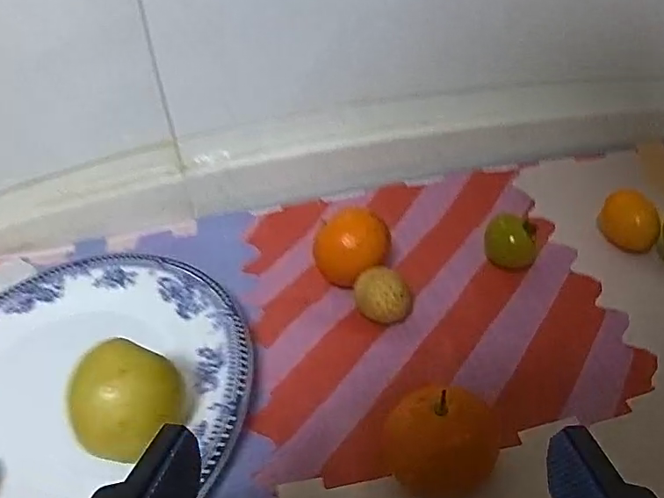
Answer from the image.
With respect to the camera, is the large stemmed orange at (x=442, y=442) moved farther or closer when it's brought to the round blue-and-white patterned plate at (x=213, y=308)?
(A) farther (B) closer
(A) farther
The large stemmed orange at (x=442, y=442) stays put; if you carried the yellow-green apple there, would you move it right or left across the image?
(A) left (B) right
(B) right
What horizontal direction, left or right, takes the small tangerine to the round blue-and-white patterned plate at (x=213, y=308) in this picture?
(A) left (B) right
(A) left
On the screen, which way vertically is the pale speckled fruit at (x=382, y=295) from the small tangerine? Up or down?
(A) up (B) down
(B) down
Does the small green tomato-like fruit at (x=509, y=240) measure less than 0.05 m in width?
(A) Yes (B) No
(A) Yes
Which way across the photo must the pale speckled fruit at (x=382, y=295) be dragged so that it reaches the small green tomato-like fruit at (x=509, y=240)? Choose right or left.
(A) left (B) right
(B) right
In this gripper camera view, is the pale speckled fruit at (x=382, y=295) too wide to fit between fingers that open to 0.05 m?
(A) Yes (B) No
(B) No
